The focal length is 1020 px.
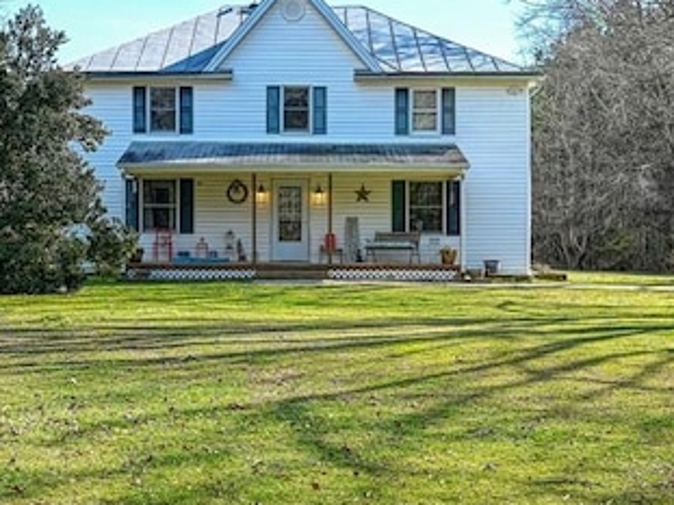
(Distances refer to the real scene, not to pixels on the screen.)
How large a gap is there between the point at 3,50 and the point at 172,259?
26.4 feet

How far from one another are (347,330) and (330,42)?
1436 centimetres

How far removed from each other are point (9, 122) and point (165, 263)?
7062mm

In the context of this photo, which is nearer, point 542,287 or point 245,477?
point 245,477

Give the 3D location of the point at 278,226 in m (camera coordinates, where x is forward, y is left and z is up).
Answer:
(25.36, 1.47, 0.65)

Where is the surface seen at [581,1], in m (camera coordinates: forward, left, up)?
(36.48, -8.62, 8.88)

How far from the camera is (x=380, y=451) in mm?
5944

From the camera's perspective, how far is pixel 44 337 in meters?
11.0

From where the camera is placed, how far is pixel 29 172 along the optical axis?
1715 cm

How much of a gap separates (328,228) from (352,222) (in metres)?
0.66

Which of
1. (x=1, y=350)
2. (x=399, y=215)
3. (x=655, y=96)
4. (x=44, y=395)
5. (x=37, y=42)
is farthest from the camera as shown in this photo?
(x=655, y=96)

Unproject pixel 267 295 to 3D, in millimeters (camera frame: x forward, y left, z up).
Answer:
(17411, 1191, -738)

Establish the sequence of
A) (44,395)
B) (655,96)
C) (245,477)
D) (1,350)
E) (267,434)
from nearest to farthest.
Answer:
(245,477) < (267,434) < (44,395) < (1,350) < (655,96)

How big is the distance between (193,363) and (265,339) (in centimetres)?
185

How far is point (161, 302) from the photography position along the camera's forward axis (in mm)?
15921

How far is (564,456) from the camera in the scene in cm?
597

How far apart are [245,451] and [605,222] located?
105ft

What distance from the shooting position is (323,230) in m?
25.2

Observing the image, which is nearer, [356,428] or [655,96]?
[356,428]

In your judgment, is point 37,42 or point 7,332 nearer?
point 7,332

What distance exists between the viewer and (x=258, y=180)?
81.8 feet

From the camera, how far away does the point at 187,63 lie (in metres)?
25.0

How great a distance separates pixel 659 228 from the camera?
36.5 meters
